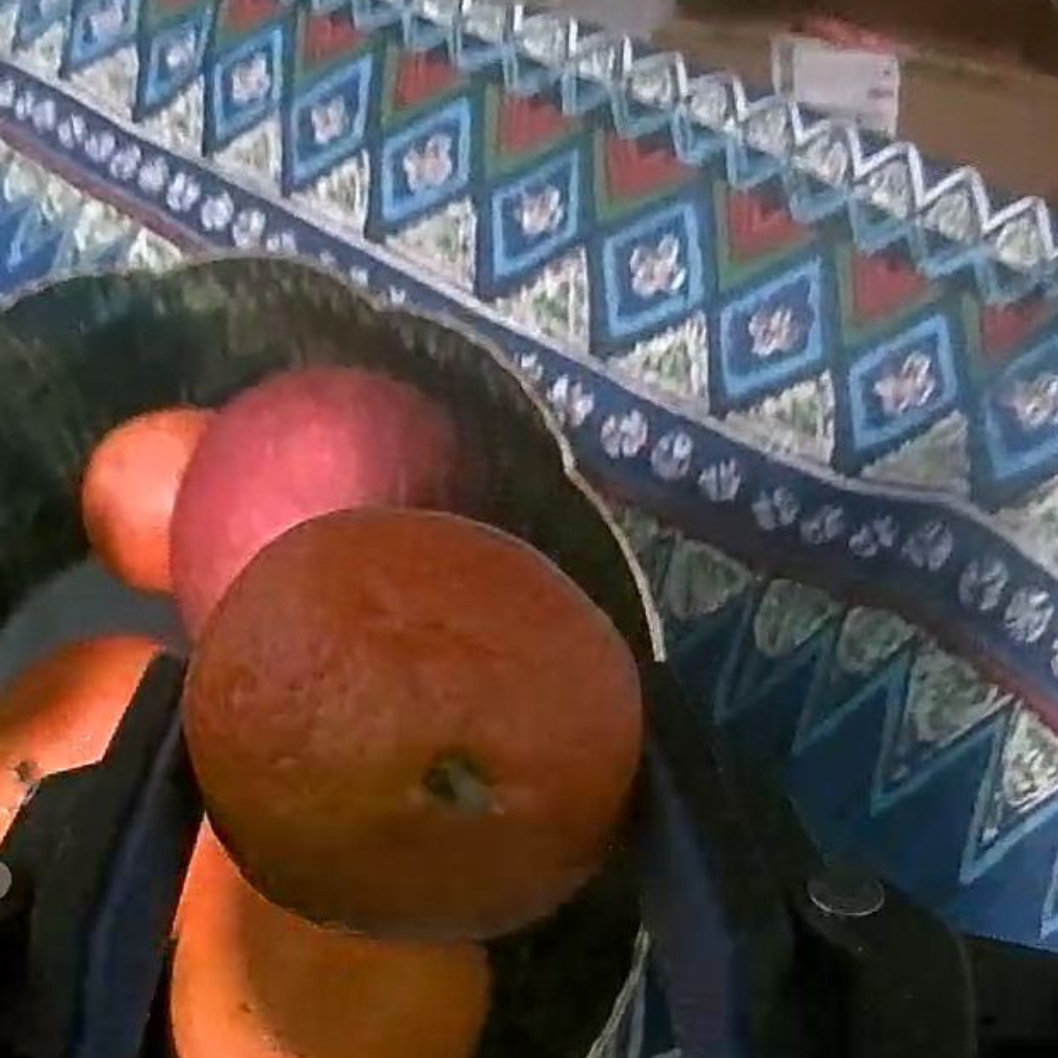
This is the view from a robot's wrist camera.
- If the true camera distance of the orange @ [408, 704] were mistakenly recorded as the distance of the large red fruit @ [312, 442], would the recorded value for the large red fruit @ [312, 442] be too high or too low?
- Too low
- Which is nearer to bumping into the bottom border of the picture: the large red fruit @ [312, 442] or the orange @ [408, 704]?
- The orange
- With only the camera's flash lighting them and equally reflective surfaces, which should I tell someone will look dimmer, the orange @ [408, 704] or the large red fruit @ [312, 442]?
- The large red fruit
